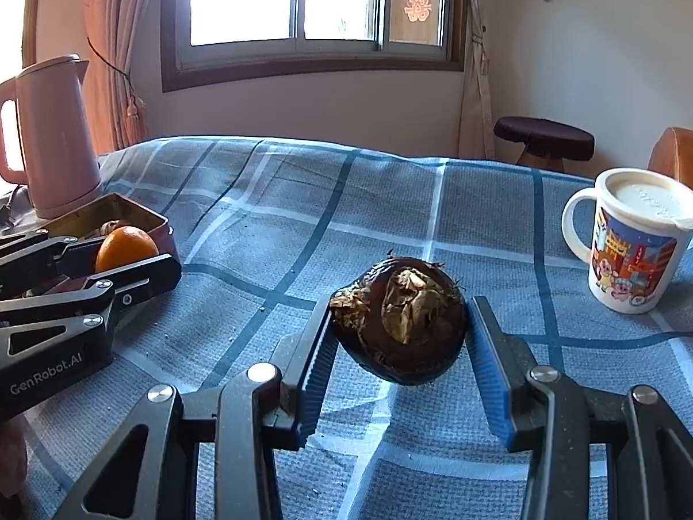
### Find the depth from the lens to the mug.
The mug sits about 0.200 meters away.

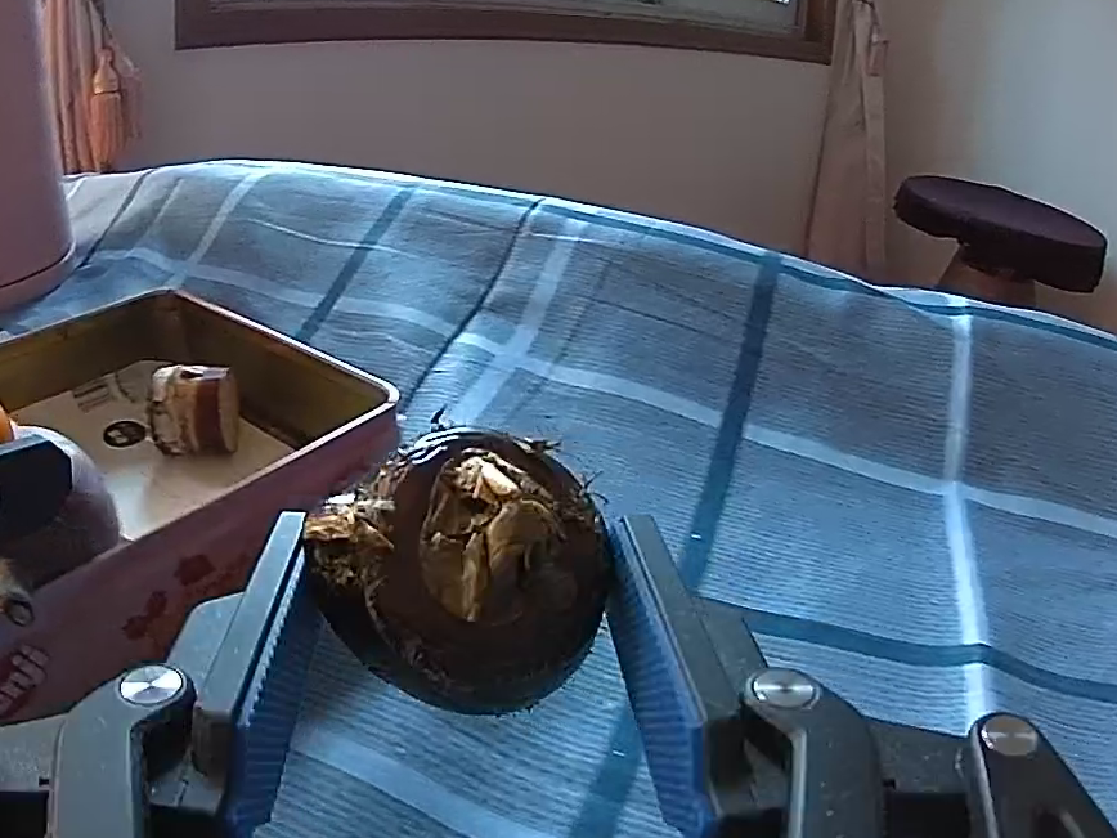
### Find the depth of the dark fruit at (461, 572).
The dark fruit at (461, 572) sits about 0.101 meters away.

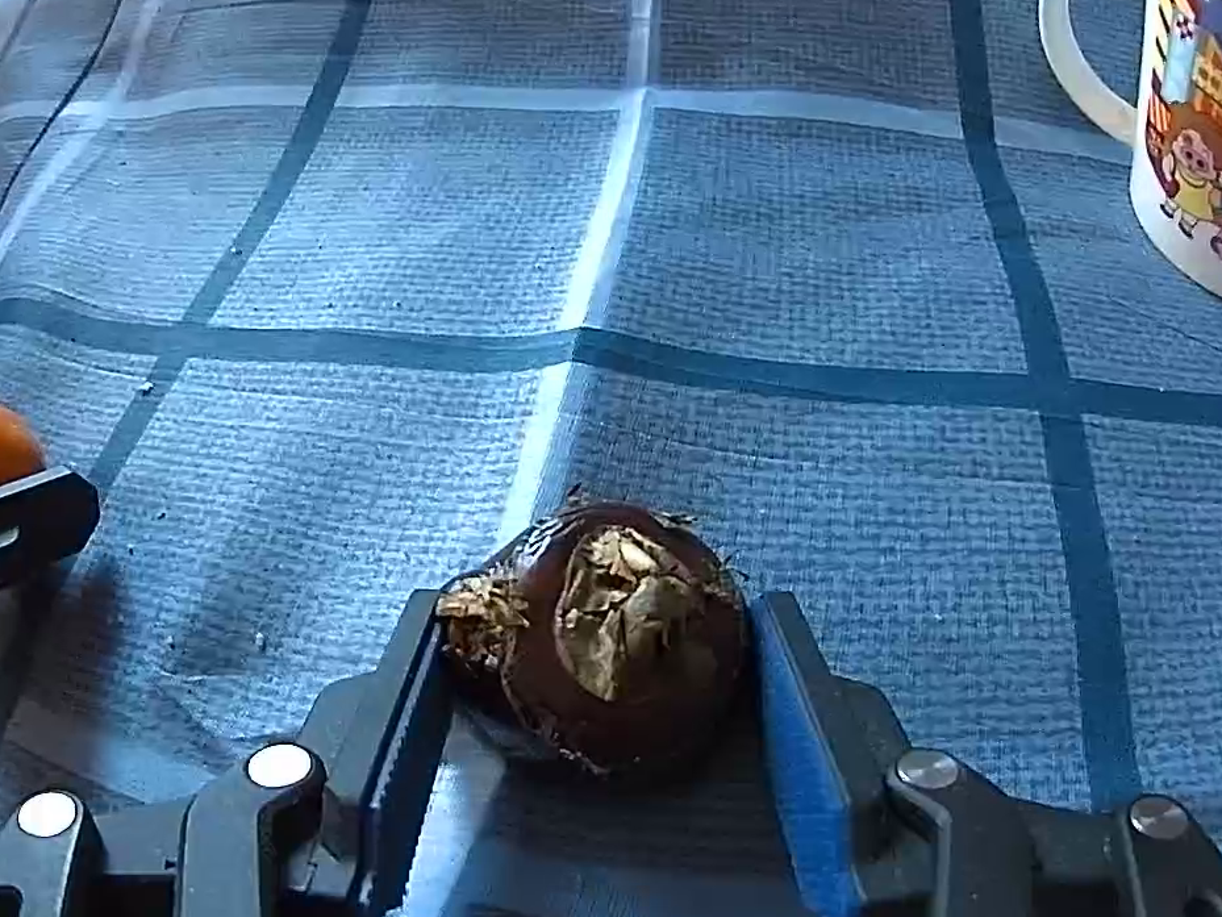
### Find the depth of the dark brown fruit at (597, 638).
The dark brown fruit at (597, 638) sits about 0.101 meters away.

